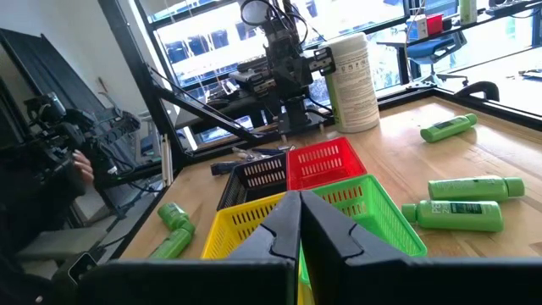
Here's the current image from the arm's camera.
Would the test x > width / 2 evaluate to true for the green bottle at (x=452, y=215)?
yes
If this photo were flipped vertically, would the green bottle at (x=452, y=215) appear on the left or right side of the gripper?
right
